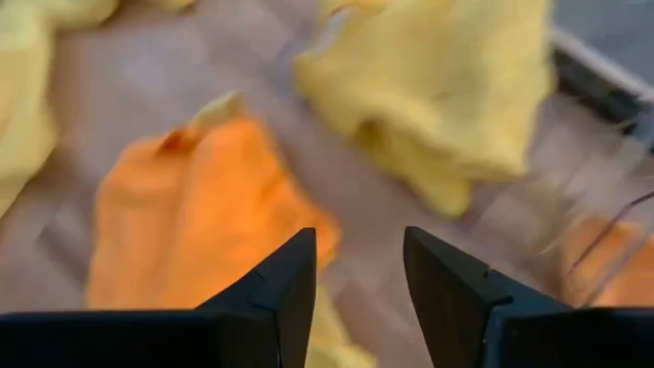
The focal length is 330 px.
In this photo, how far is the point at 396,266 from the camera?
0.912 feet

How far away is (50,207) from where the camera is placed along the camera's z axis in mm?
313

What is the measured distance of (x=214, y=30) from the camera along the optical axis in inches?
12.27

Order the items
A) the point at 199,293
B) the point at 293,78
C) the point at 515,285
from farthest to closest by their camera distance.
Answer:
1. the point at 293,78
2. the point at 199,293
3. the point at 515,285

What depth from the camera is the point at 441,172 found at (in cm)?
25.5

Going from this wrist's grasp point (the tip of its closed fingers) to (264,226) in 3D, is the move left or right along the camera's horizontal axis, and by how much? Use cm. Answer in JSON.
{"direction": "left", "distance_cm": 6.3}

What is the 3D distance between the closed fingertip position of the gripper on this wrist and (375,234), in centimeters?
17.6

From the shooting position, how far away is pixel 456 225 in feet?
0.905

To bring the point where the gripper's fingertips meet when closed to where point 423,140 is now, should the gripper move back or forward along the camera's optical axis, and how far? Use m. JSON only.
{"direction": "forward", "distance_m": 0.120}

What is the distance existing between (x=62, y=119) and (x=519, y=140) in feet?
1.325

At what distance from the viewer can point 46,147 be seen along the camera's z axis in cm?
30.1

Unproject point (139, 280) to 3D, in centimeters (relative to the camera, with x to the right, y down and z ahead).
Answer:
(-15.4, 7.7, 26.2)

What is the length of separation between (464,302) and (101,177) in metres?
0.347

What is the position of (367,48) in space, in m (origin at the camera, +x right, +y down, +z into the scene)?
(0.020, -0.081, 0.197)

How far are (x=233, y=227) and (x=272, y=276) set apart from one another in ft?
0.624

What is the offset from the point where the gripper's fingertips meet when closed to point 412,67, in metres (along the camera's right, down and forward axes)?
(0.038, -0.090, 0.094)

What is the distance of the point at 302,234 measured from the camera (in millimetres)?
98

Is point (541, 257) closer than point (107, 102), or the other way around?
point (541, 257)

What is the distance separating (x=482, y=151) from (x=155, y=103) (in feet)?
0.943

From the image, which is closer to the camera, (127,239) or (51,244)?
(127,239)

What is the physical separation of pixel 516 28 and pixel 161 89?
29.7 centimetres

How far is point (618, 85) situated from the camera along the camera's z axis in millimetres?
259

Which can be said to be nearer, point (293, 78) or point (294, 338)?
point (294, 338)

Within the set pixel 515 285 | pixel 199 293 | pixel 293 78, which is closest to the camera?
pixel 515 285

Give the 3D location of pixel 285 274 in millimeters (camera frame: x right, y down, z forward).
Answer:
(-10, 19, 71)

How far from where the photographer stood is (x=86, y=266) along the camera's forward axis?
30.5 cm

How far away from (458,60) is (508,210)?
0.135 metres
